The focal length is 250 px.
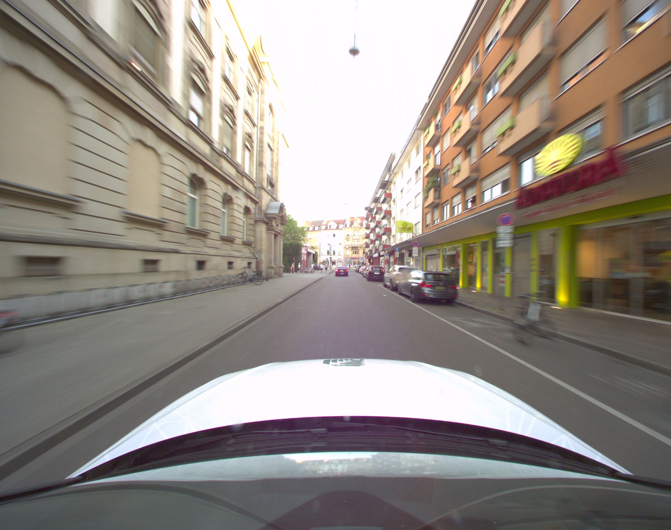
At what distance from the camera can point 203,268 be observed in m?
13.3

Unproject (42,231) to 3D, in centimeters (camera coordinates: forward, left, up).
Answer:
(615, 730, 78)

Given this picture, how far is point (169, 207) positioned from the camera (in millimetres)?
10753

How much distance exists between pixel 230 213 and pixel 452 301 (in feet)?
48.2

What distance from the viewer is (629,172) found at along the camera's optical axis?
590 cm

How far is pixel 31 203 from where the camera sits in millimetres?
6018

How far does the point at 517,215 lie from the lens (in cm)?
1019

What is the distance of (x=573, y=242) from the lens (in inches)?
350

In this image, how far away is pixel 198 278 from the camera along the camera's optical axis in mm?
11639

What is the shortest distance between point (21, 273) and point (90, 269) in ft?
5.23

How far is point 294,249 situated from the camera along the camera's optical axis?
4362 centimetres

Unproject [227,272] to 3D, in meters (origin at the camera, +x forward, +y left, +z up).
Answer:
(15.79, 7.06, -0.56)

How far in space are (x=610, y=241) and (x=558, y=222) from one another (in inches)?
126

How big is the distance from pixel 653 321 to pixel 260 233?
2141cm

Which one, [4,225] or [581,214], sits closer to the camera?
[4,225]

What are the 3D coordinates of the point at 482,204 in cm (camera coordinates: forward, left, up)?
(1450, -824, 339)

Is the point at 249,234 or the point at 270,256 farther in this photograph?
the point at 270,256

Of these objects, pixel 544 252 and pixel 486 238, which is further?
pixel 486 238

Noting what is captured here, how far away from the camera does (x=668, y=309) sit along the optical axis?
8.13 metres

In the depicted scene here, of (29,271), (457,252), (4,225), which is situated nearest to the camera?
(4,225)

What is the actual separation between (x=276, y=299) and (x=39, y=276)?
262 inches

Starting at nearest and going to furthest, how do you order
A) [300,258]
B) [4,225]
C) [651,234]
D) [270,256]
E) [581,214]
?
1. [4,225]
2. [581,214]
3. [651,234]
4. [270,256]
5. [300,258]

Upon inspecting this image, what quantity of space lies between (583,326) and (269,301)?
384 inches
